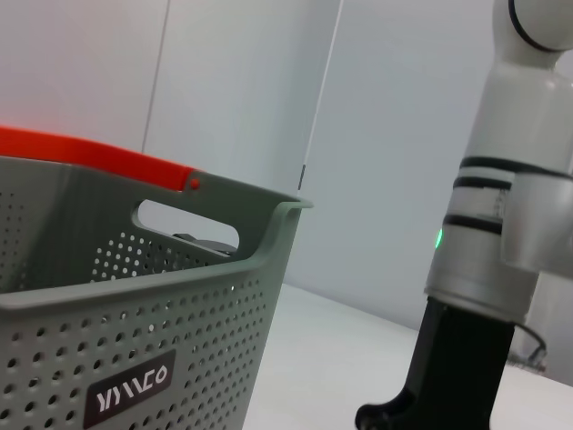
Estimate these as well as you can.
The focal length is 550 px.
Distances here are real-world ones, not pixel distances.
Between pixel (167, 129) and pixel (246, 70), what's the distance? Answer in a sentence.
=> From pixel (167, 129) to pixel (246, 70) it is 163 mm.
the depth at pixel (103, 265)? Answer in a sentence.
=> The estimated depth of pixel (103, 265) from the camera is 502 mm.
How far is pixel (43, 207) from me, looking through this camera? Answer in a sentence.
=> By my estimate, pixel (43, 207) is 485 mm from the camera.
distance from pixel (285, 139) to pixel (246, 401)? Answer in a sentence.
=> Measured point to point, pixel (285, 139) and pixel (246, 401) are 523 mm apart.
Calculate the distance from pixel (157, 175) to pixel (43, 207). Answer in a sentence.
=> The 3D distance between pixel (157, 175) and pixel (43, 207) comes to 103 mm.
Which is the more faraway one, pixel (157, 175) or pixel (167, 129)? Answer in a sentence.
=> Of pixel (157, 175) and pixel (167, 129), the one farther from the camera is pixel (167, 129).
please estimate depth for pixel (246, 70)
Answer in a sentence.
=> The camera sees pixel (246, 70) at a depth of 728 mm.
